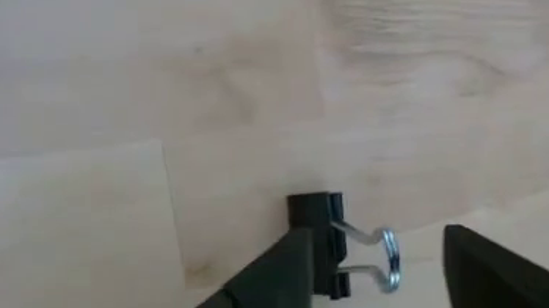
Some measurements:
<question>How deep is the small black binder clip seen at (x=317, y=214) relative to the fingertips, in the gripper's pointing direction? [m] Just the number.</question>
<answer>0.037</answer>
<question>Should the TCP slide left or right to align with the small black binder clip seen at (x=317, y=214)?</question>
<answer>left</answer>
